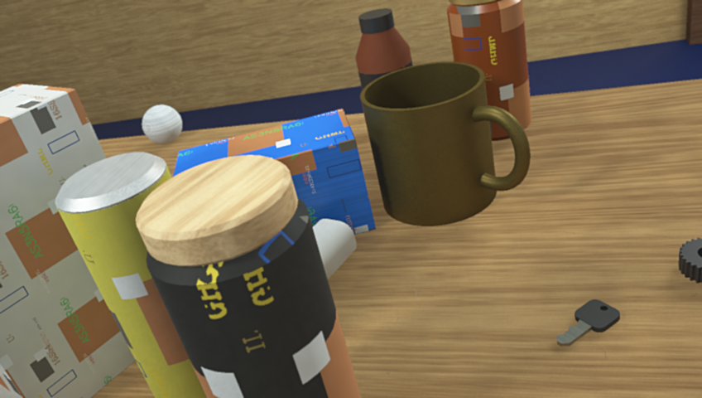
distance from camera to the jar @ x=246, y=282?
around 0.23 m
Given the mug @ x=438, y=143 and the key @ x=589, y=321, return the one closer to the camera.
the key
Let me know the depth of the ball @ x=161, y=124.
around 0.67 m
